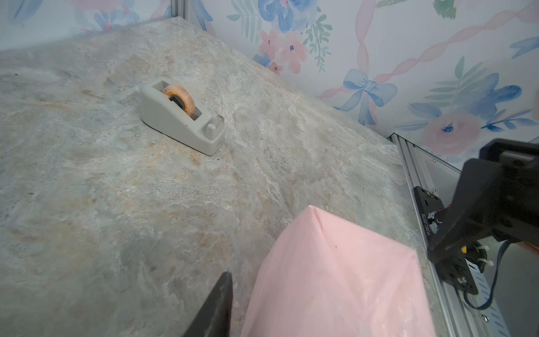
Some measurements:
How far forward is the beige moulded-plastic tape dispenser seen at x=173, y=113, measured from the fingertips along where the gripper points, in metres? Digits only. 0.203
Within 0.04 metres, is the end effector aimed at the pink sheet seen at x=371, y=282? nope
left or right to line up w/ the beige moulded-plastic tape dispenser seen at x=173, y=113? left
